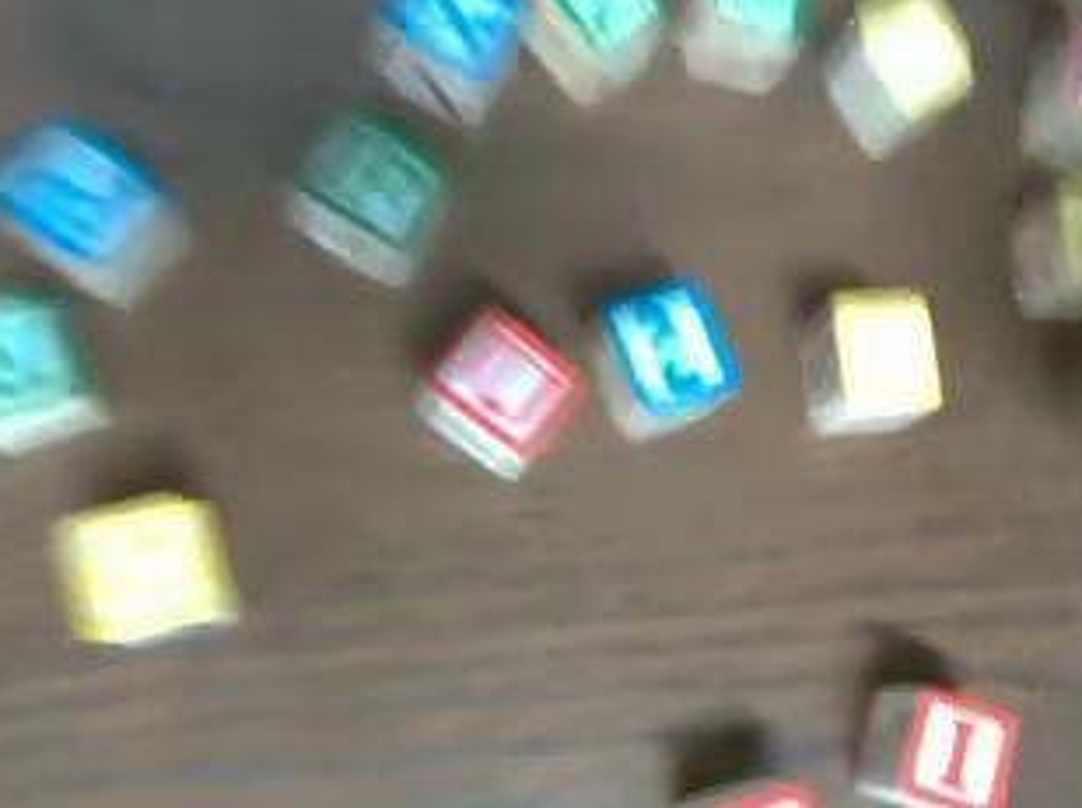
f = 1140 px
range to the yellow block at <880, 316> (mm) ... 334
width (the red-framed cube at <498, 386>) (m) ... 0.04
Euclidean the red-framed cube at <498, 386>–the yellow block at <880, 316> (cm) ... 12
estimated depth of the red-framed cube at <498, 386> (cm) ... 31
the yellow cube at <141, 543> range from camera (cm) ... 28
